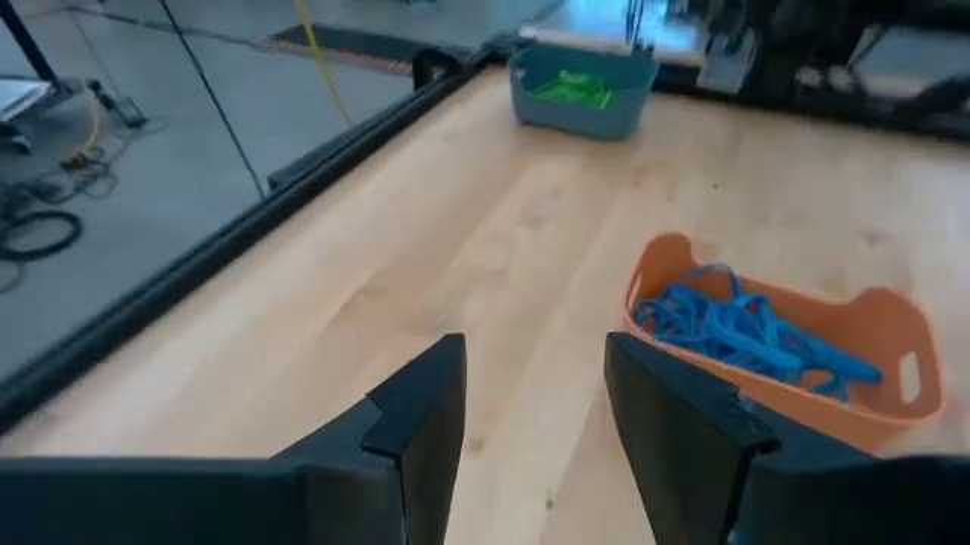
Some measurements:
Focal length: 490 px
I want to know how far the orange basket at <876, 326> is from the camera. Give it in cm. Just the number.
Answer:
28.5
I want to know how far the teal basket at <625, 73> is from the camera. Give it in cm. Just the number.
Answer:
56.0
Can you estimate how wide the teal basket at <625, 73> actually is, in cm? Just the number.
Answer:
14.3
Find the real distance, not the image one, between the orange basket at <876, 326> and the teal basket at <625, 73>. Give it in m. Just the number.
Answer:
0.386
